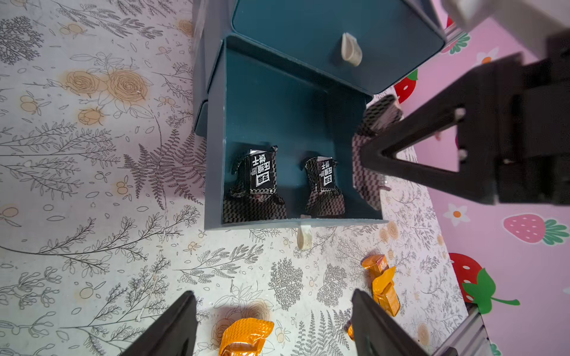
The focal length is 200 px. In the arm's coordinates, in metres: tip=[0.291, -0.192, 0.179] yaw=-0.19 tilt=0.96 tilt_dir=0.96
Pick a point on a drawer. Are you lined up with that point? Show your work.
Drawer: pixel (274, 103)
Going straight down, the gripper lands at: (205, 280)
Gap right in the image ≈ 0.037 m
Gap up in the image ≈ 0.183 m
Image right, in the arm's axes = (cos(yaw), sin(yaw)) = (cos(-0.19), sin(-0.19)) = (0.982, -0.189)
Image up, in the arm's axes = (-sin(yaw), cos(yaw)) = (0.189, 0.982)
Move = gap right * image right + gap up * image up = 0.037 * (0.982, -0.189) + 0.183 * (0.189, 0.982) = (0.071, 0.173) m
Goal = tip + move = (0.291, -0.192) + (0.071, 0.173) = (0.362, -0.019) m
Length of the move = sqrt(0.071^2 + 0.173^2) = 0.187 m
Lined up (within 0.02 m)? 0.187 >= 0.02, so no
